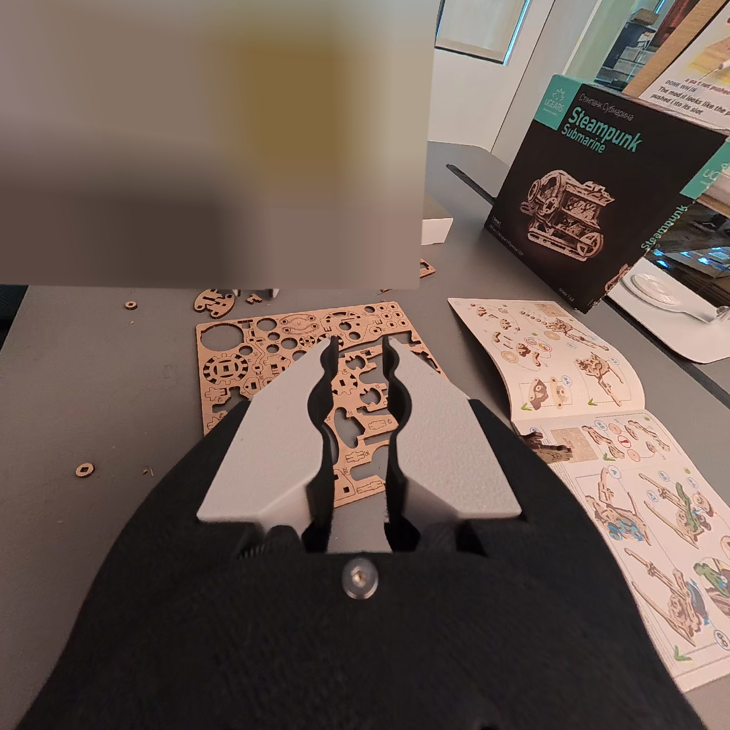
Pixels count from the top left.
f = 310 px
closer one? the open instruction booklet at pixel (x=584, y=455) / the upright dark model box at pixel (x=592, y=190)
open instruction booklet
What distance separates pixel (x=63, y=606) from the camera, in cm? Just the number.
13.5
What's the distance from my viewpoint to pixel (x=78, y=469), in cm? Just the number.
16.6
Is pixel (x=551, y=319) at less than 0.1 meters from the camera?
Nope.
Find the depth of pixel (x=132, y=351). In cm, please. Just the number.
22.2
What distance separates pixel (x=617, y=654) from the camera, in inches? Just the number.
1.8
